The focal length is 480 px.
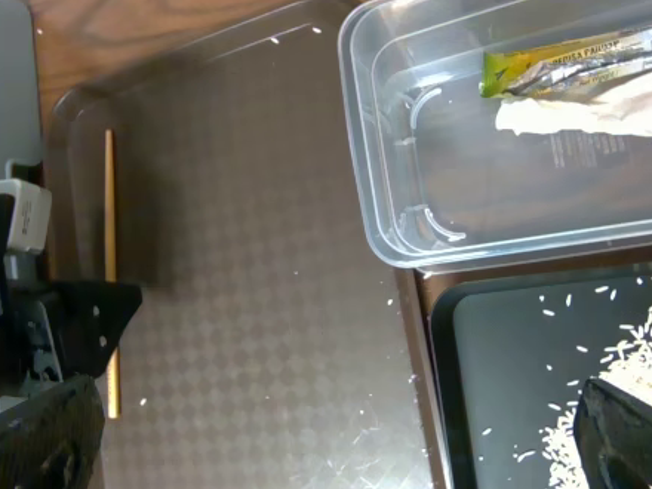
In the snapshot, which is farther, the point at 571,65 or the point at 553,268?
the point at 553,268

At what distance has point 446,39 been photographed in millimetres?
274

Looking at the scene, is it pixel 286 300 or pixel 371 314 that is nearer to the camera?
pixel 371 314

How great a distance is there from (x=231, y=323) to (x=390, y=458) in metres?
0.149

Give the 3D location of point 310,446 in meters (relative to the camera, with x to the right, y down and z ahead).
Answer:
(-0.011, 0.143, 0.339)

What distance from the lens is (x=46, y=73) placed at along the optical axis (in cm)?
44.5

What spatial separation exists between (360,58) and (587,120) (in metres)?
0.134

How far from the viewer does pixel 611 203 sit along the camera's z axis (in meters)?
0.279

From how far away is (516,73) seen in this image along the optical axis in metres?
0.269

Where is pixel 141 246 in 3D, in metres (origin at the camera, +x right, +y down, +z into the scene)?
(-0.152, 0.002, 0.397)

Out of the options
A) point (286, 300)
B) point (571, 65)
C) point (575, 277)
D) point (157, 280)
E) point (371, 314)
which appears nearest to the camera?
point (571, 65)

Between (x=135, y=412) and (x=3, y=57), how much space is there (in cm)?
33.0

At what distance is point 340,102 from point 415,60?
0.225 ft

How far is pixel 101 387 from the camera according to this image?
1.312 ft

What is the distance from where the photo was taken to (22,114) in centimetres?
42.9

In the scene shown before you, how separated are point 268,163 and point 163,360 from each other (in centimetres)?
17.8

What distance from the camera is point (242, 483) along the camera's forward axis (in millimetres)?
357

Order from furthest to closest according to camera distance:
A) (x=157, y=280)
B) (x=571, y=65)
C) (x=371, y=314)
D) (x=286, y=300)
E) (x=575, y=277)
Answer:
(x=157, y=280), (x=286, y=300), (x=371, y=314), (x=575, y=277), (x=571, y=65)

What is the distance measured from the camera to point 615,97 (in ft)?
0.863

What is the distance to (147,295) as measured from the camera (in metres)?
0.393

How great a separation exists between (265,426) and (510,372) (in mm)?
176

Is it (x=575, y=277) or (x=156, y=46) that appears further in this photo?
(x=156, y=46)

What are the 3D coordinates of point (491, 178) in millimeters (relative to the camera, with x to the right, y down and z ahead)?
(105, -42, 303)
